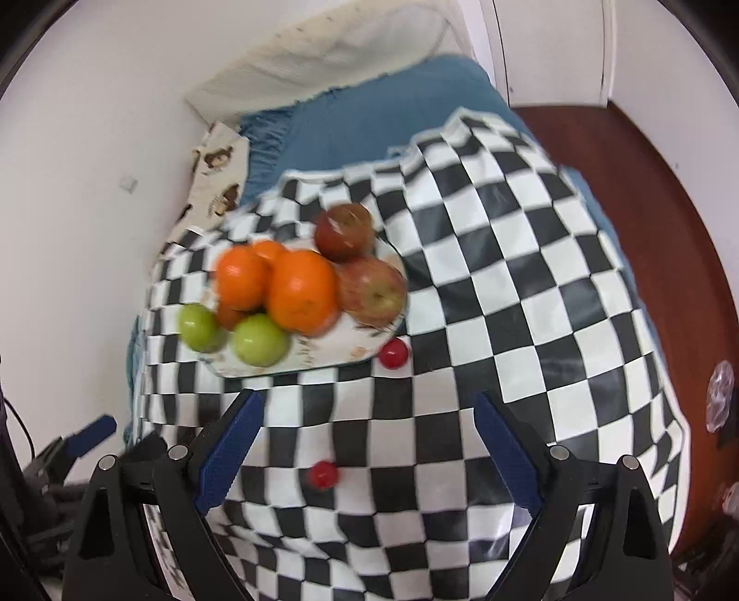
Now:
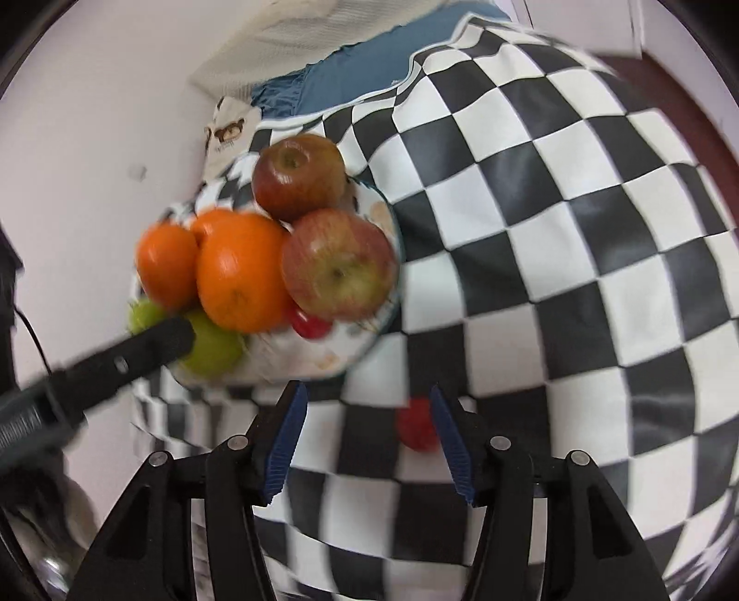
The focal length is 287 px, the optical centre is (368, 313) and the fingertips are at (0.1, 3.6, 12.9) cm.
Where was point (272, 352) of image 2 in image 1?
[310, 348]
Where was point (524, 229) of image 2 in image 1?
[480, 275]
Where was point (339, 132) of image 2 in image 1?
[360, 196]
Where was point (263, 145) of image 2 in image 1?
[294, 193]
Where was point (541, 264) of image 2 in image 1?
[489, 293]
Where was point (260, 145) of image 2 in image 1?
[292, 193]
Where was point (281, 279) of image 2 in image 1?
[340, 297]
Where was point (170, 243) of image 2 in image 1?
[252, 263]
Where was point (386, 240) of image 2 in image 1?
[402, 274]
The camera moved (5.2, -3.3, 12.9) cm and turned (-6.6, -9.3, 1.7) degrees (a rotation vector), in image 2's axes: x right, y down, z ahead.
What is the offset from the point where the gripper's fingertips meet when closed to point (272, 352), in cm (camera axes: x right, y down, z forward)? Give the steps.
Match in image 1: (310, 348)
Lens distortion: small
Without the rotation = (310, 348) rotated by (6.6, 9.3, -1.7) degrees = (358, 315)
Parallax in x = 358 − 272 = 86 px
Pixels from centre = 358 − 368 = -10 px
Depth = (focal length × move right − pixels from centre × move ahead) / parallax = (287 × 5.2 − (-10) × 12.9) / 86 = (1492.4 − (-129)) / 86 = 1621.4 / 86 = 18.9 cm
Right of the camera ≈ -6.6 cm
Down from the camera ≈ 2.7 cm
Offset = (right, down, depth) − fingertips = (-6.6, 2.7, 18.9) − (0.1, 3.6, 12.9) = (-6.7, -0.9, 6.0) cm
Between the fingers? no
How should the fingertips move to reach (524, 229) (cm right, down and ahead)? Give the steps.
Match in image 1: (480, 275)
Lens distortion: too large to triangulate
Depth ≈ 12.3 cm
Right of the camera ≈ 7.8 cm
Down from the camera ≈ -4.2 cm
Offset = (right, down, depth) − fingertips = (7.8, -4.2, 12.3) − (0.1, 3.6, 12.9) = (7.7, -7.8, -0.6) cm
Between the fingers? no
